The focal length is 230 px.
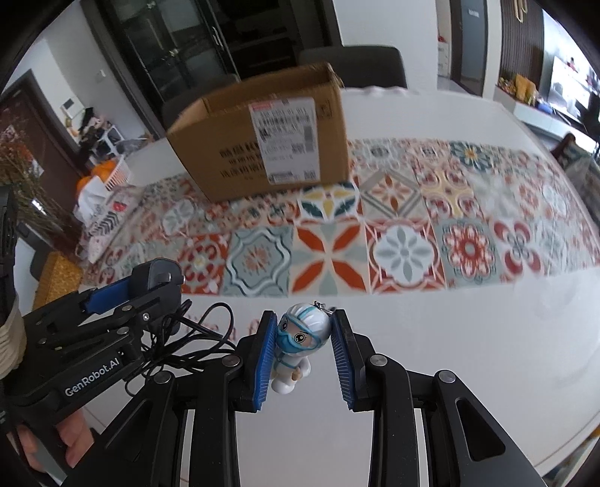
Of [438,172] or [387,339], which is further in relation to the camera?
[438,172]

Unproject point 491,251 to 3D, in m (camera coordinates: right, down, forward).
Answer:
(0.243, -0.009, 0.225)

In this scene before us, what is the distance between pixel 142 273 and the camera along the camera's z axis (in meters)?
0.138

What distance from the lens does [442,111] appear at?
1.302 ft

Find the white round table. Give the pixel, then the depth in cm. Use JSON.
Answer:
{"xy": [468, 374], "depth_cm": 17.0}

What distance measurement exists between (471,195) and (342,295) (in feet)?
0.827

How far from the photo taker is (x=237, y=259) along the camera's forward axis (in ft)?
0.992

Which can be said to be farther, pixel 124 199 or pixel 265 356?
pixel 124 199

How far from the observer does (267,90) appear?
31.1 centimetres

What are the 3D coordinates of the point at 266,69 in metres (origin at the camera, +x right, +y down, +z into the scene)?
(-0.520, -2.636, 2.400)

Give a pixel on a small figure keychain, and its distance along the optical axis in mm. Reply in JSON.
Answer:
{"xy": [300, 337], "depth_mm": 104}

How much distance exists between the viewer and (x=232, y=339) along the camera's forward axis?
248mm

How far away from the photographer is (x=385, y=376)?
64 mm

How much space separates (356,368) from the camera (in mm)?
71

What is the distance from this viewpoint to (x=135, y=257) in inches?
14.28

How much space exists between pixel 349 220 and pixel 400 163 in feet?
0.487

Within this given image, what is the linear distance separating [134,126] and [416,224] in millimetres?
2144

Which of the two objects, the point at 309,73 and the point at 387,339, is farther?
the point at 309,73

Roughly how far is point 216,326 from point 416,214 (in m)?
0.292
